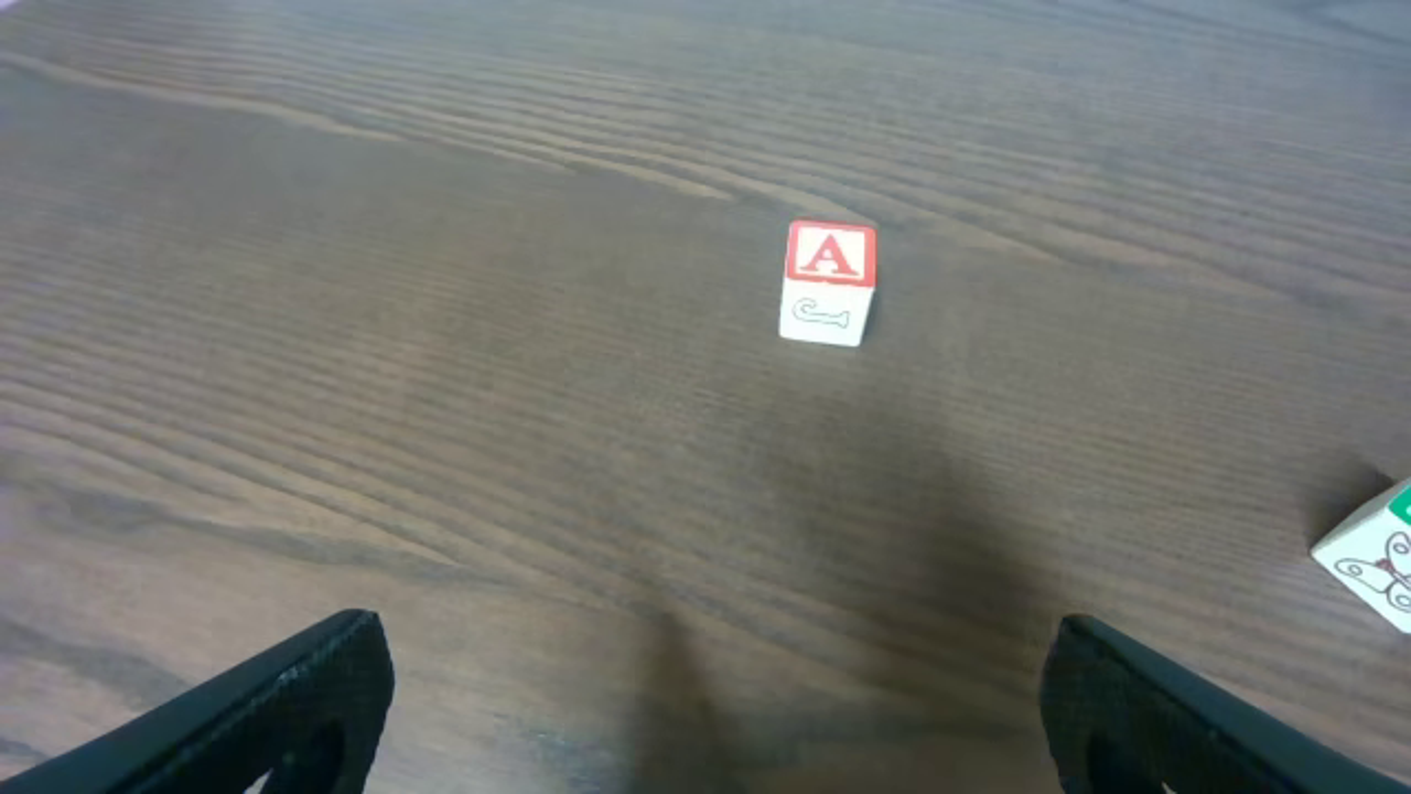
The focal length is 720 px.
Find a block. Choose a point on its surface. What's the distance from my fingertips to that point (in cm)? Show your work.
Where the fingertips would meet: pixel (703, 652), depth ≈ 9.5 cm
Block: pixel (830, 263), depth ≈ 24.0 cm
Ahead = object depth − fingertip depth = 24.0 − 9.5 = 14.5 cm
Right of the fingertips ≈ 4.1 cm
Down from the fingertips ≈ -7.9 cm
Straight-line distance = √(ahead² + right² + down²) = √(14.5² + 4.1² + (-7.9)²) = 17.0 cm
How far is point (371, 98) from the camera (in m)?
0.356
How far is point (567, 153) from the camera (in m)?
0.328
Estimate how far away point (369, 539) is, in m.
0.218
